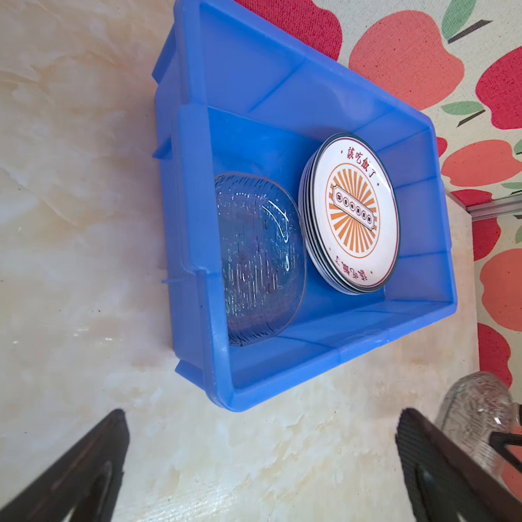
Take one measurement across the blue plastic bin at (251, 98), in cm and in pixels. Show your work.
Real size ≈ 24.1 cm
Edges: (286, 33), (320, 373)
Apparent size = √((320 − 286)² + (373 − 33)²) = 342 px
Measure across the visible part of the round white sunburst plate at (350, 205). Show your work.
Real size ≈ 17.5 cm
Edges: (334, 136), (365, 292)
Apparent size = √((365 − 334)² + (292 − 136)²) = 159 px
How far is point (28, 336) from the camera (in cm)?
18.7
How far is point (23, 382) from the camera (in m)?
0.183
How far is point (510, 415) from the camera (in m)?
0.372
